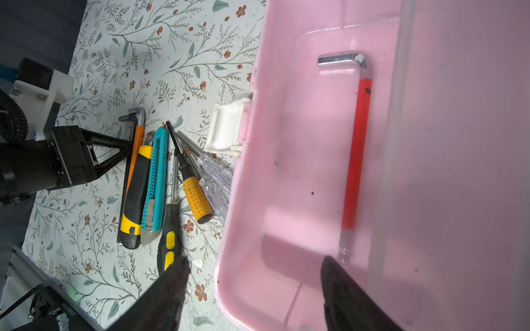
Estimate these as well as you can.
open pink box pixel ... x=315, y=143
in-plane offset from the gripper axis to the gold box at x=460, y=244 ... no gold box in view
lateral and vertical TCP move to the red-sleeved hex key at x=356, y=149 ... 9.2 cm right, 2.2 cm up
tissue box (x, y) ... not visible
